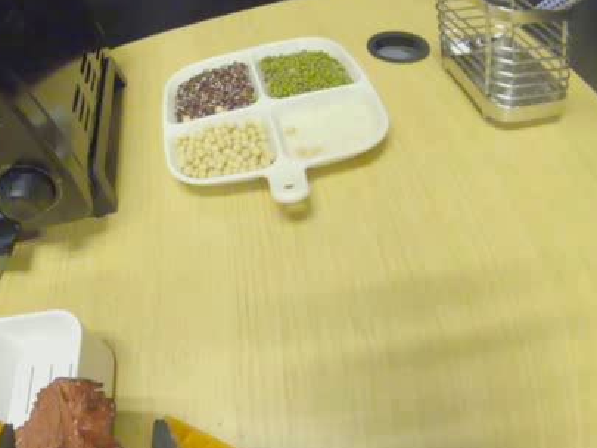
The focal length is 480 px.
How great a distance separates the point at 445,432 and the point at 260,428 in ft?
0.313

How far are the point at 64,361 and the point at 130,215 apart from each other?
13.0cm

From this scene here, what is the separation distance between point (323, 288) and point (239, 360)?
6.4cm

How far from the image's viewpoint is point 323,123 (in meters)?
0.329

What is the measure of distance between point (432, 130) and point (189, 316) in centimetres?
22.4

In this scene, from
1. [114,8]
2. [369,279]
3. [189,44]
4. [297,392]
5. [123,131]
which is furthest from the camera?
[114,8]

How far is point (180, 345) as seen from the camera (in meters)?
0.247

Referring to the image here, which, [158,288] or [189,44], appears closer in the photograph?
[158,288]

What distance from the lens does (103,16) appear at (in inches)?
21.15

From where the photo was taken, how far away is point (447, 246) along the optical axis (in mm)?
270

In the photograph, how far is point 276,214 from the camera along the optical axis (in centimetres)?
30.0

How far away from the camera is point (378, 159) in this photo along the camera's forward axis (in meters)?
0.320

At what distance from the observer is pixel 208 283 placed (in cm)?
27.3

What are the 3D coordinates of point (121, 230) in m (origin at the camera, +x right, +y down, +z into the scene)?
(-0.120, 0.005, 0.308)

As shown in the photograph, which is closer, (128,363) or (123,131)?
(128,363)

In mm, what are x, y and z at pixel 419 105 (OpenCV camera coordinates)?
(102, -100, 351)

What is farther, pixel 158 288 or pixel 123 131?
pixel 123 131

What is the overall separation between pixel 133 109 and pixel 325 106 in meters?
0.182

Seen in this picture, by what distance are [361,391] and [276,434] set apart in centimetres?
4.8

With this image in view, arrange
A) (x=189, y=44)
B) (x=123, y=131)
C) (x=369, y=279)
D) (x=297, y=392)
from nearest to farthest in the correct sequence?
(x=297, y=392)
(x=369, y=279)
(x=123, y=131)
(x=189, y=44)

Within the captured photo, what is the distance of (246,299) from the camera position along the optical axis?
0.861 feet

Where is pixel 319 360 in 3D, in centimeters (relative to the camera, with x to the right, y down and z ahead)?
(1.5, 7.7, 23.5)

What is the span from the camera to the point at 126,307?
0.267 meters
